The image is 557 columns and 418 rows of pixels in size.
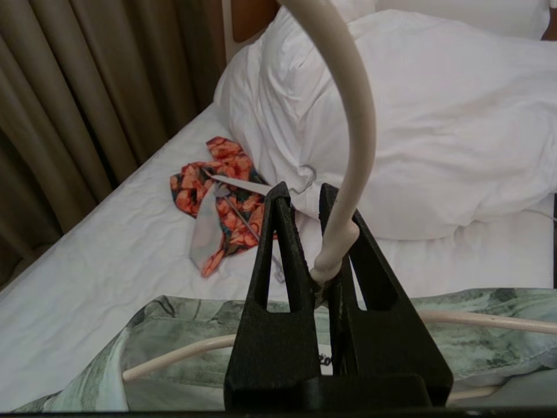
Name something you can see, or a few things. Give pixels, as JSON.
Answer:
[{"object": "cream wire hanger", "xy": [354, 133]}]

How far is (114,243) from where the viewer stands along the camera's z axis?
1008mm

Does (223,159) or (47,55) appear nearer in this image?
(223,159)

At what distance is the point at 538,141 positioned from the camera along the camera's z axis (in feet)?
2.838

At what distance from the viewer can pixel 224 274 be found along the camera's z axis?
0.923 meters

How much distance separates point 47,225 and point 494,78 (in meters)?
1.857

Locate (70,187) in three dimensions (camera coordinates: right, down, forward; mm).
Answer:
(-917, -94, 1636)

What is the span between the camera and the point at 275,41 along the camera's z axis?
1022mm

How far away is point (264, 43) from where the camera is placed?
3.658 feet

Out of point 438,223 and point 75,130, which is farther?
point 75,130

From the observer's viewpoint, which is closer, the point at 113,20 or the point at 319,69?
the point at 319,69

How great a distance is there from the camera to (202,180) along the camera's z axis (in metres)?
1.095

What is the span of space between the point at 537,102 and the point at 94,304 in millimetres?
1164

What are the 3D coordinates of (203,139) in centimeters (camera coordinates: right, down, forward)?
(-26.0, -24.3, 129.5)

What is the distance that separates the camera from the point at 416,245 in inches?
37.10

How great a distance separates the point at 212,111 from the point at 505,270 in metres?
1.076

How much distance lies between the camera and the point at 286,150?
1.005 meters

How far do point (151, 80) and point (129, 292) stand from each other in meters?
1.383
